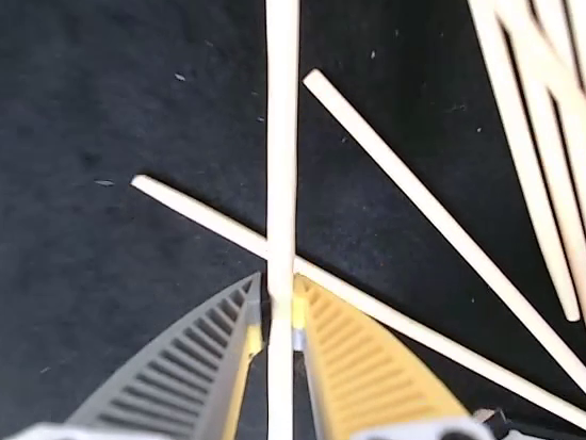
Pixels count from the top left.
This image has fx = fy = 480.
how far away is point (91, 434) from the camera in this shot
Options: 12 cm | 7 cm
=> 7 cm
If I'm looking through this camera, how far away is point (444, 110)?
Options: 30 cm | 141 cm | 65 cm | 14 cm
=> 14 cm
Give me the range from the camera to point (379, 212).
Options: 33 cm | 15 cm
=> 15 cm
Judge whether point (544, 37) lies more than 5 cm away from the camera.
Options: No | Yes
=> Yes
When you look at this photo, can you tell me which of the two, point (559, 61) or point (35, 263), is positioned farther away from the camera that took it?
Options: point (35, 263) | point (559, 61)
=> point (35, 263)
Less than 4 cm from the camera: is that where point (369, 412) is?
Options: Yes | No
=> No
